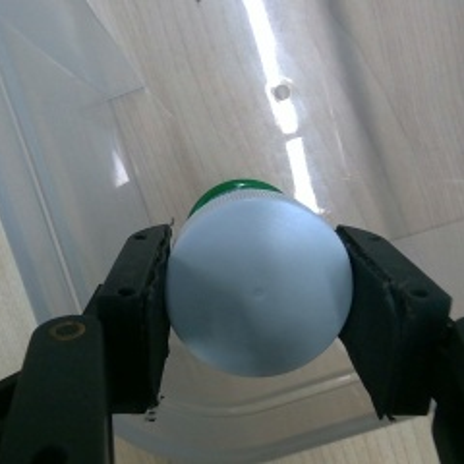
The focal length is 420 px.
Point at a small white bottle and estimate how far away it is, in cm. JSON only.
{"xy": [256, 294], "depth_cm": 8.3}
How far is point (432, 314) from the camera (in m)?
0.07
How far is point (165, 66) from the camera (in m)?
0.17
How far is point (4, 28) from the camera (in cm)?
16.6
